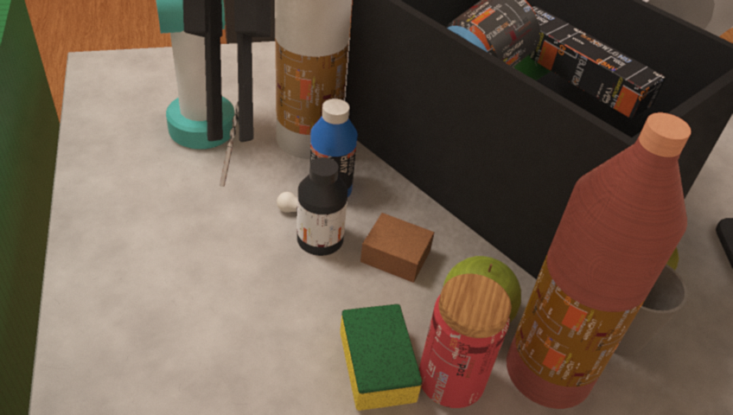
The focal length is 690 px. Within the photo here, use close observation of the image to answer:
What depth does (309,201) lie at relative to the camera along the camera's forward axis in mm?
728

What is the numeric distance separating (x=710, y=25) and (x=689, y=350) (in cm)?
48.9

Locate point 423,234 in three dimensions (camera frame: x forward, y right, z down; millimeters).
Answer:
(773, 65, 31)

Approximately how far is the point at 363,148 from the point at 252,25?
49.5 cm

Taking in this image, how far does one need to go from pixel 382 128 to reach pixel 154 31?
2095 mm

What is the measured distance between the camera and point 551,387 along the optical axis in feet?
2.11

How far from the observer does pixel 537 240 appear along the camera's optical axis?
754mm

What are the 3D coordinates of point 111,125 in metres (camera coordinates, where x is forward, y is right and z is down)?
(0.914, -0.339, -0.109)

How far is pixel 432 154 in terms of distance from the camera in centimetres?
82.5

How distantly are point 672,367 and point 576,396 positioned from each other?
0.432 ft

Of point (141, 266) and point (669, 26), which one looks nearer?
point (141, 266)

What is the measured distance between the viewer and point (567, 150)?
0.67 m

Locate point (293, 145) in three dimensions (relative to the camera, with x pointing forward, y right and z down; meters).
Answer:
(0.888, -0.094, -0.080)

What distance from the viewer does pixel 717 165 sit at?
0.96 metres

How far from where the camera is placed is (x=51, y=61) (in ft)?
8.19

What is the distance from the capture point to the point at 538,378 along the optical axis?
645 millimetres

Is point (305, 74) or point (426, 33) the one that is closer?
point (426, 33)

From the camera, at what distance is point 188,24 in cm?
44.1

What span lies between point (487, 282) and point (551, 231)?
6.37 inches

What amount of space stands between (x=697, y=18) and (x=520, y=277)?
17.64 inches
